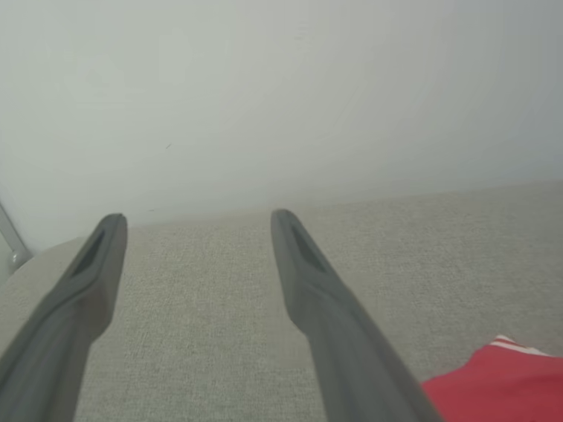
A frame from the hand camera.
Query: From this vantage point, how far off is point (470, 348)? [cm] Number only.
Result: 24.3
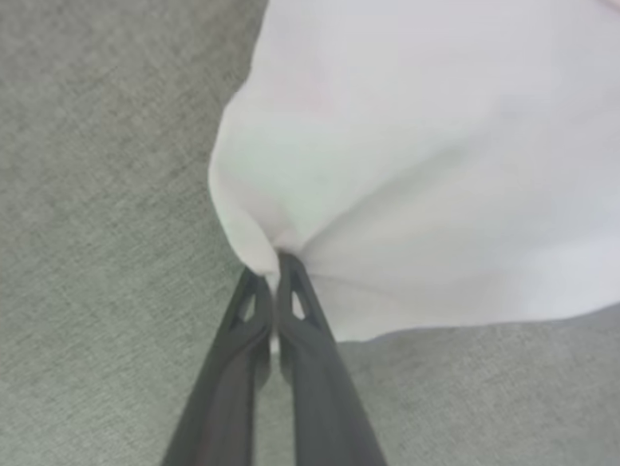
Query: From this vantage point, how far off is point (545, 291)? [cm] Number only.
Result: 11.3
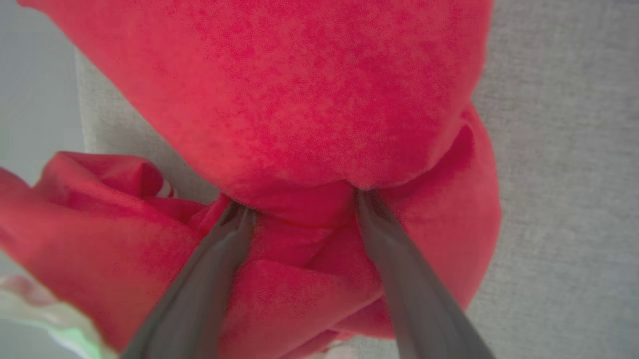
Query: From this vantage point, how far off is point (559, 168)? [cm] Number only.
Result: 8.1
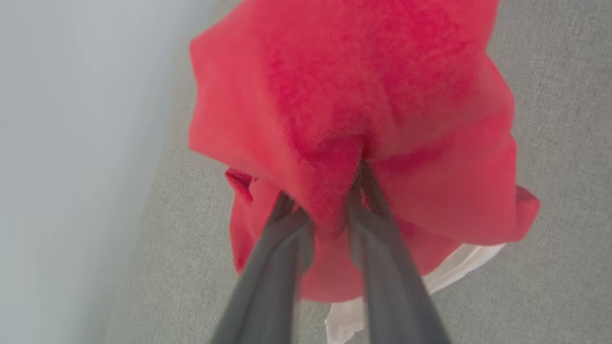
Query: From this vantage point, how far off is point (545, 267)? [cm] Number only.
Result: 23.7
